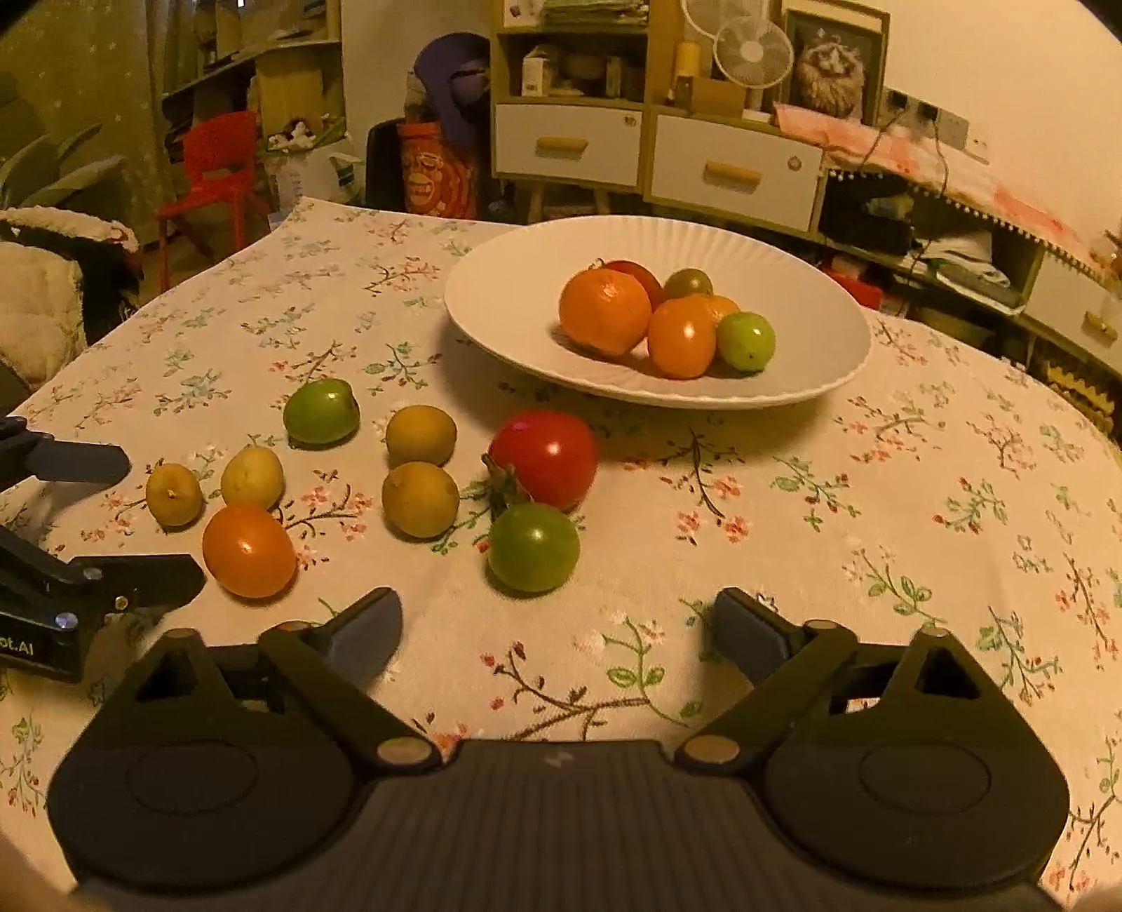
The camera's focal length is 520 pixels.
**Which way should the green fruit near [321, 410] slide to reach the farther side edge of the photo, left or right?**
right

**In which direction, left or right, would the orange tomato near [249, 550] travel across the frame if it were brought toward the middle?**
right

